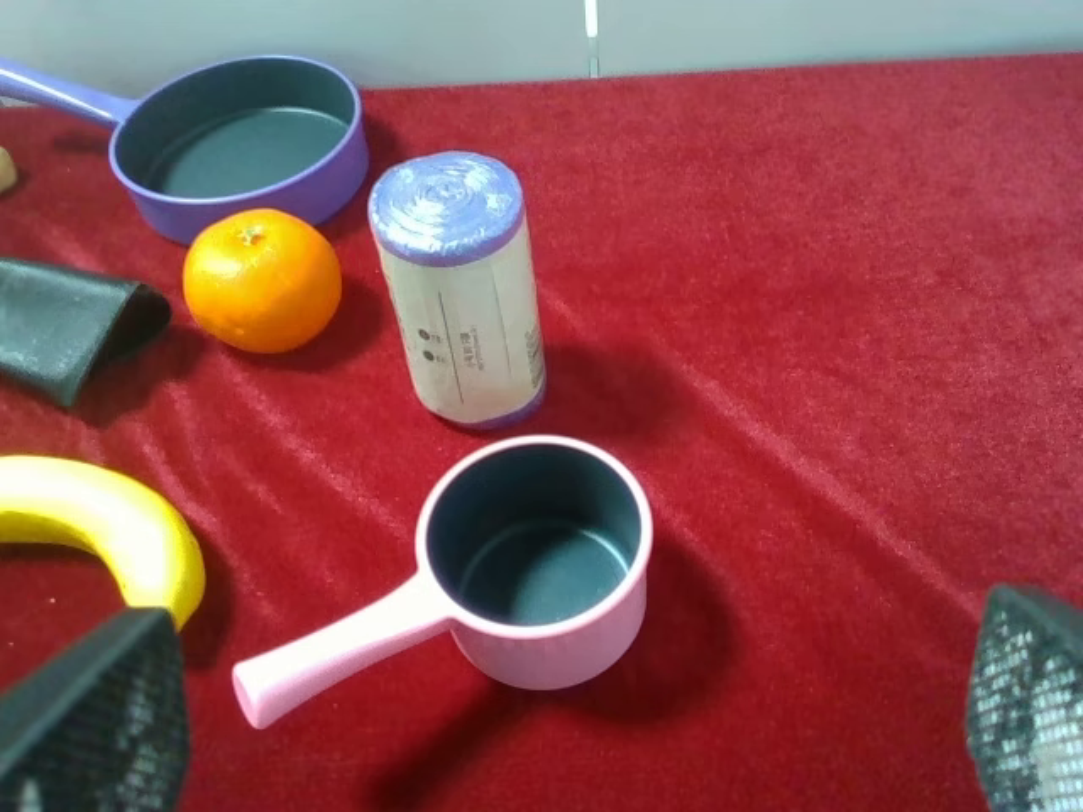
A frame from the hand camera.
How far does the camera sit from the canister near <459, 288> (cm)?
40.3 centimetres.
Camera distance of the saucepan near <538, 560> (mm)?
423 millimetres.
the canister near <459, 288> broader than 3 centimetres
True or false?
True.
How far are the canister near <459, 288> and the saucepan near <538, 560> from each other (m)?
0.117 metres.
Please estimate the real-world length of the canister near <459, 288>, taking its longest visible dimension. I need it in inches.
4.8 inches.
